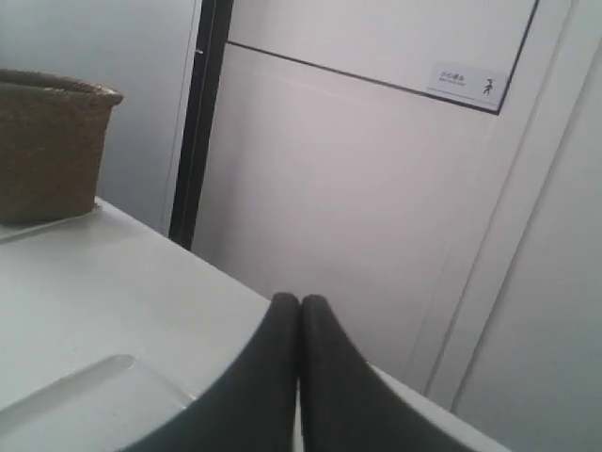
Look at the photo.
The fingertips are 325 millimetres off the table.
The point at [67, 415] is 0 millimetres above the table.
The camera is 389 millimetres above the table.
